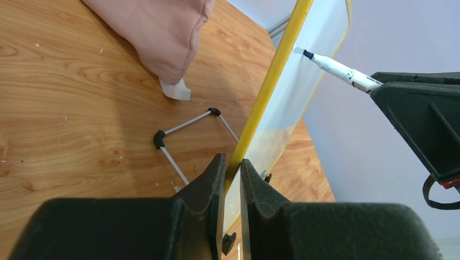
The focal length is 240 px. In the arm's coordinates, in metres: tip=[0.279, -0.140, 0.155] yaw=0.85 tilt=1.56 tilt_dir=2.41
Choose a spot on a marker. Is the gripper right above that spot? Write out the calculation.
Marker: pixel (357, 78)
Where the gripper would land: (233, 161)
Error right in the image ≈ 0.025 m
Error up in the image ≈ 0.040 m
Image right, in the arm's axes = (cos(yaw), sin(yaw)) = (cos(0.85), sin(0.85)) = (0.660, 0.751)
Image up, in the arm's axes = (-sin(yaw), cos(yaw)) = (-0.751, 0.660)
Move = error right · image right + error up · image up = 0.025 · (0.660, 0.751) + 0.040 · (-0.751, 0.660) = (-0.014, 0.045) m
Target = tip + move = (0.279, -0.140) + (-0.014, 0.045) = (0.265, -0.095) m
Distance to move = √((-0.014)² + 0.045²) = 0.047 m
Lined up (within 0.02 m)? 0.047 ≥ 0.02, so no
